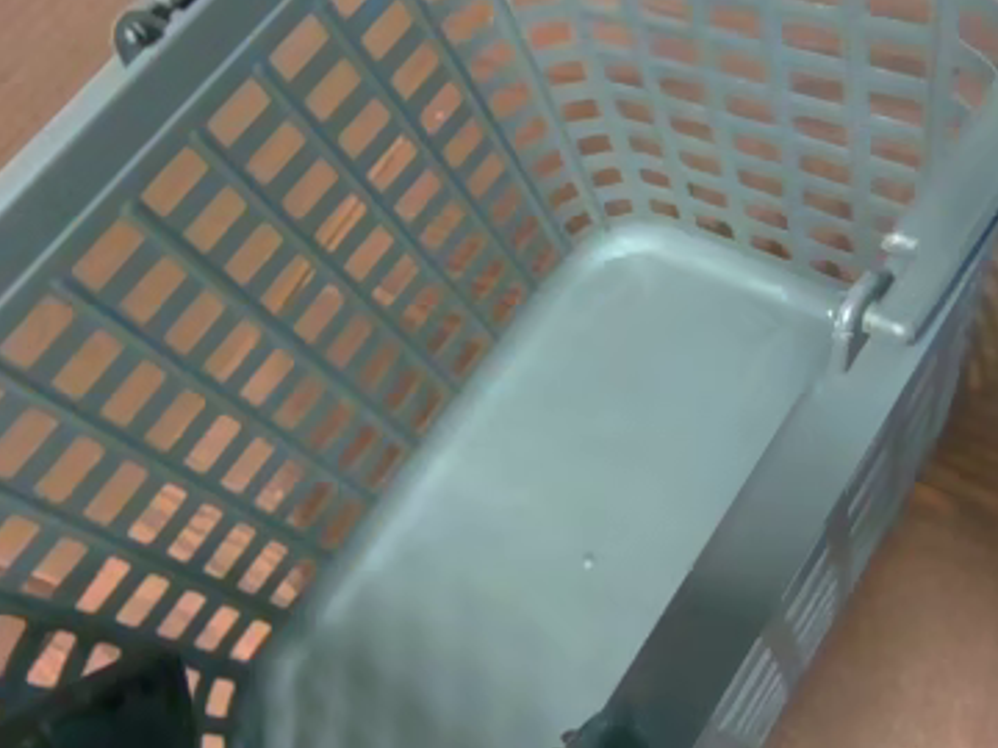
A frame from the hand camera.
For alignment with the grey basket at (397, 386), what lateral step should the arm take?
Left by 11.0 centimeters

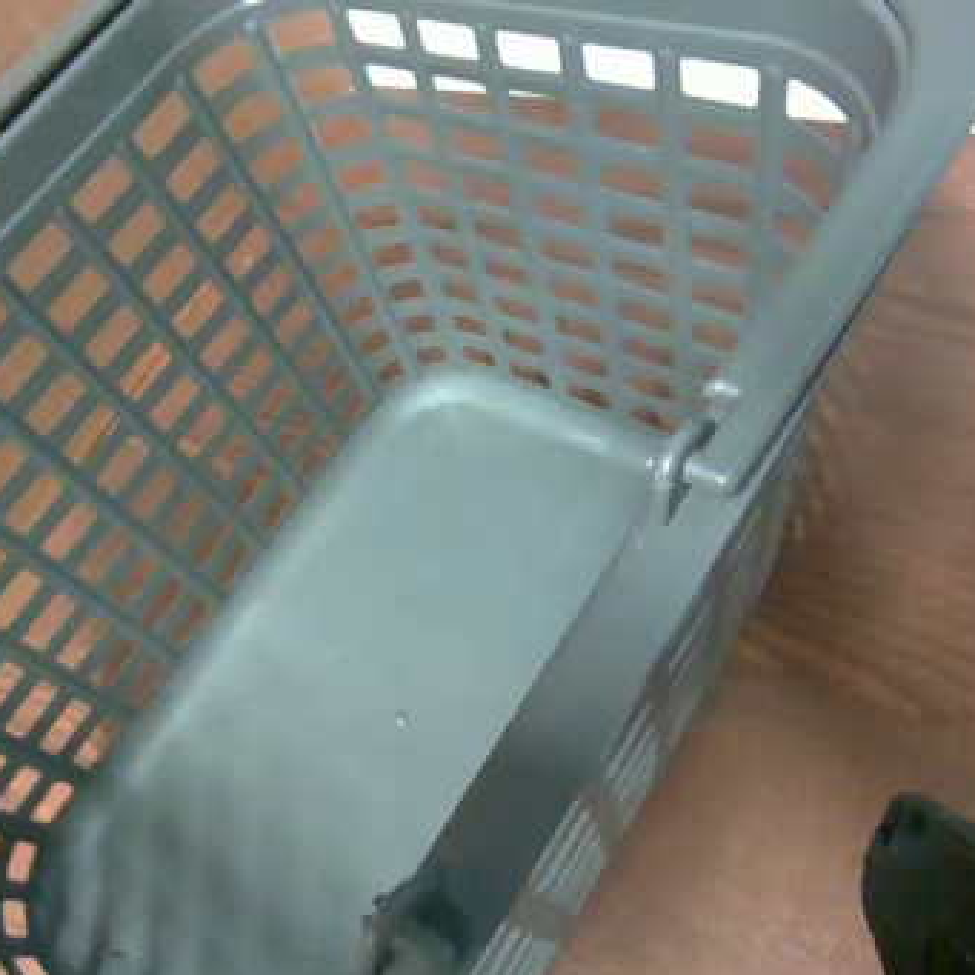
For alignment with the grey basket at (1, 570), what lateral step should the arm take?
Left by 17.4 centimeters

